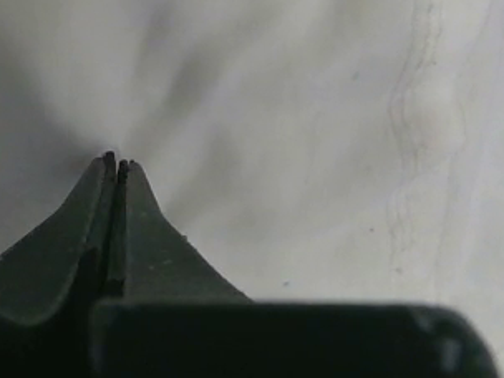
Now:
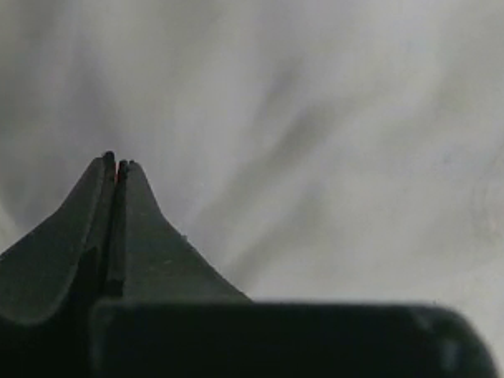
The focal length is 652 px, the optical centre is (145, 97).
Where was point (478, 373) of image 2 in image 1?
on the gripper
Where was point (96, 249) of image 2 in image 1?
on the gripper
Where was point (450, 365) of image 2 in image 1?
on the gripper
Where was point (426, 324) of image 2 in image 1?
on the gripper
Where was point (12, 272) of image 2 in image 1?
on the gripper
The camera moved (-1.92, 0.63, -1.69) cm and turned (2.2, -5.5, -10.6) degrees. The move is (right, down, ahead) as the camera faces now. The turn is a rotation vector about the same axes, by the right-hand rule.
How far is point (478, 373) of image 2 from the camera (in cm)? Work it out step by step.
Match in image 1: it moves with the camera, so can't triangulate
Depth ≈ 3.2 cm
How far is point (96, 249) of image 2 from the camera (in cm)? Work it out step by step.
Match in image 1: it moves with the camera, so can't triangulate
Depth ≈ 9.2 cm
